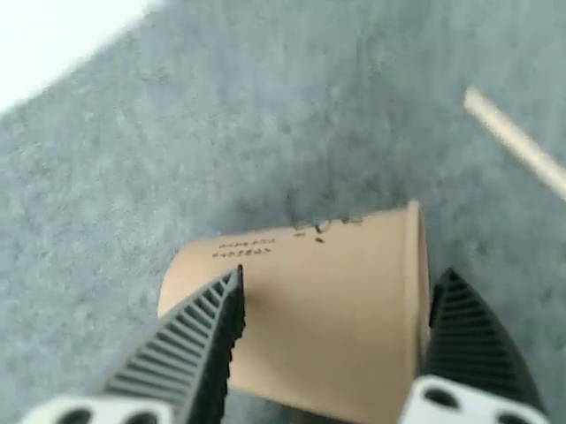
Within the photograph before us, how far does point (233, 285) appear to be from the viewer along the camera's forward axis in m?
0.116

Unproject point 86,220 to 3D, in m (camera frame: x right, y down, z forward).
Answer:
(-0.109, 0.006, 0.224)

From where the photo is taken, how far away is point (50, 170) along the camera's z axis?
24.1 cm

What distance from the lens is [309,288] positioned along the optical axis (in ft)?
0.429

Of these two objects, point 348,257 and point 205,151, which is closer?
point 348,257

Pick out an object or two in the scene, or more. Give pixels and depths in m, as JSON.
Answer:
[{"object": "paper cup", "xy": [309, 305], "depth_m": 0.129}]

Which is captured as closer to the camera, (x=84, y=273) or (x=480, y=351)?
(x=480, y=351)

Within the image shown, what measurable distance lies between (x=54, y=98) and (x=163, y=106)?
83 millimetres

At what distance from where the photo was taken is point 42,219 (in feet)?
0.764

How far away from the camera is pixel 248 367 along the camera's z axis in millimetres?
141

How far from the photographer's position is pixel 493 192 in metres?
0.163

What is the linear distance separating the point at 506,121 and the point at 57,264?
0.766 ft

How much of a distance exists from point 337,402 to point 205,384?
56 mm

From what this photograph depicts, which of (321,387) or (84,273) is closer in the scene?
(321,387)

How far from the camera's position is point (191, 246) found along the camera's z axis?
0.180 meters

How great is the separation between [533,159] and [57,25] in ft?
0.900

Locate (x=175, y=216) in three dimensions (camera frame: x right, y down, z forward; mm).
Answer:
(-55, 3, 205)

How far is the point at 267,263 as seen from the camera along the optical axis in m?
0.144
